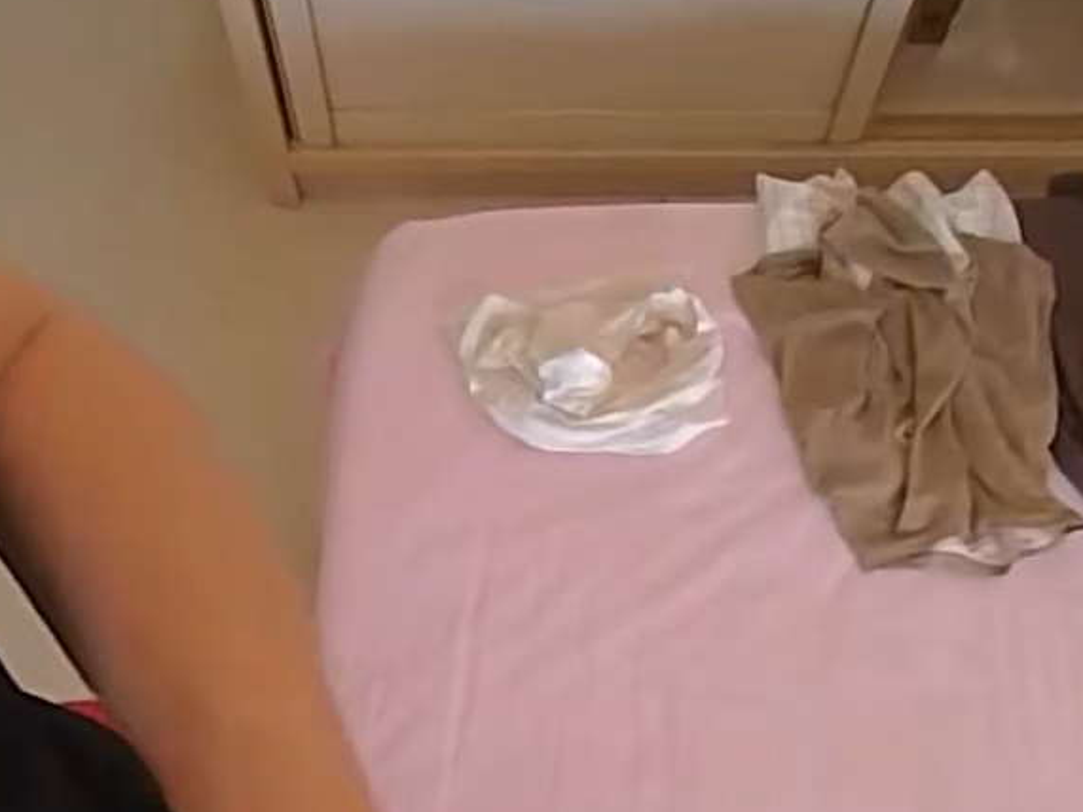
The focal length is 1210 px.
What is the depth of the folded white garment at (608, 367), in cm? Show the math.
Endpoints: (462, 373), (723, 362)
Physical size ≈ 22.6 cm
Size in the image = sqrt((723 - 462)^2 + (373 - 362)^2) = 261 px
Distance = focal length * physical size / size in the image = 1210 * 22.6 / 261 = 104.8 cm
